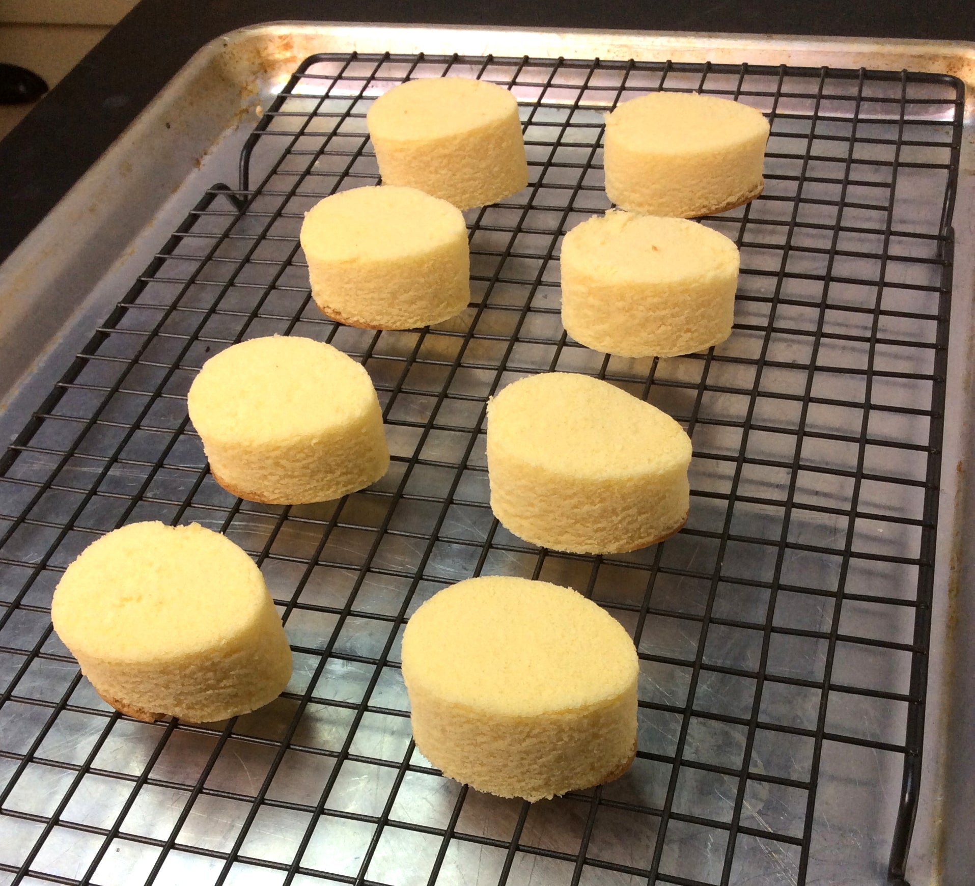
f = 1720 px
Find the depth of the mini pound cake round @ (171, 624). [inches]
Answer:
Around 16.2 inches.
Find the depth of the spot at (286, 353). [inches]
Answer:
Around 19.2 inches.
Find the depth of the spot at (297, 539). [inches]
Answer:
Around 18.6 inches.
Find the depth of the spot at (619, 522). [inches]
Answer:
Around 17.4 inches.
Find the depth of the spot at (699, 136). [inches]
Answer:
Around 21.3 inches.
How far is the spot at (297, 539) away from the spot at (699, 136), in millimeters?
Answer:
Around 184 millimeters.
